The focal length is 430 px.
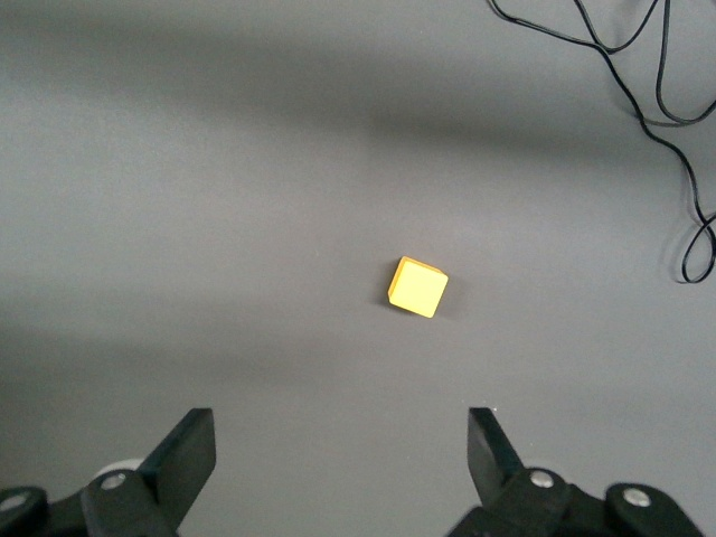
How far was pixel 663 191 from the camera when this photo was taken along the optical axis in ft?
1.648

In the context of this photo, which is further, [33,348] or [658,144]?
[33,348]

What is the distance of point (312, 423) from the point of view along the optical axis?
1.781 feet

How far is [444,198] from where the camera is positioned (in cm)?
50.5

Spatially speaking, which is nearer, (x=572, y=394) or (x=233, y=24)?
(x=233, y=24)

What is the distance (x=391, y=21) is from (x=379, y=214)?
0.703 feet

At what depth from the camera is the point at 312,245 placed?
0.513 m

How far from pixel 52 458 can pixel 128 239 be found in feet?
0.999

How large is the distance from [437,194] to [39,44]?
18.97 inches

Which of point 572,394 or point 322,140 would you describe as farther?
point 572,394

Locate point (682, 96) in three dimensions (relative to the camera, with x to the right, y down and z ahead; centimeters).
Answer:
(36.7, -19.8, 48.9)

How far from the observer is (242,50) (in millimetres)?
484

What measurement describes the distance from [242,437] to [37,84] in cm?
48.1

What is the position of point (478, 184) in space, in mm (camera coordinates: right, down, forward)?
(136, -100, 502)

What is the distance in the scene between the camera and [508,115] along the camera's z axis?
49.2 centimetres

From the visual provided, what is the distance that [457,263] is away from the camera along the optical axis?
1.688 feet

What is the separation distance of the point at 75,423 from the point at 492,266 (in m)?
0.557

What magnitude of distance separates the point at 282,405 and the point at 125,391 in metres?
0.197

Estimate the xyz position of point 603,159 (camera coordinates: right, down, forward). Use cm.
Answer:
(28.1, -12.9, 49.8)

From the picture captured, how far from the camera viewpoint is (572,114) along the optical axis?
492mm

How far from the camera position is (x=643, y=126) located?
0.491m
